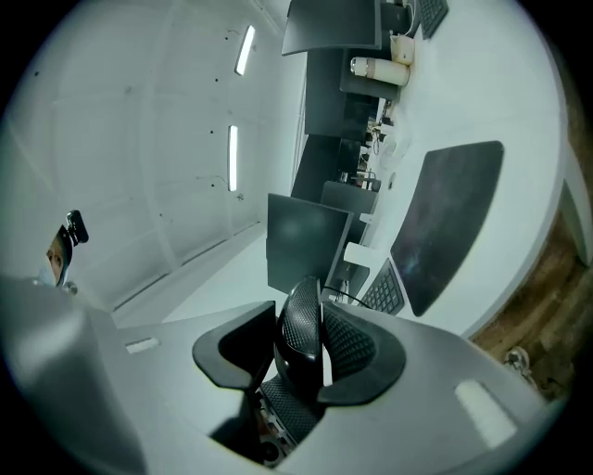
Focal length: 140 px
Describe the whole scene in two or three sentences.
A wide, sideways view shows an office with a white desk holding dark monitors, keyboards, a large dark mat and a pale bottle. The ceiling is white with lit light fixtures, and part of a wooden floor shows at the right. Black gripper fingers on a grey body fill the bottom of the view.
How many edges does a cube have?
Twelve edges
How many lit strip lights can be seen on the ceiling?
Two strip lights
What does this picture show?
It shows a gripper's fisheye view of an office desk with monitors, keyboards and a dark mat, turned on its side.
How far from the spot at [357, 263] is the point at [301, 315]?
approx. 15.8 inches
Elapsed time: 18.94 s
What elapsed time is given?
The elapsed time given is 18.94 s.
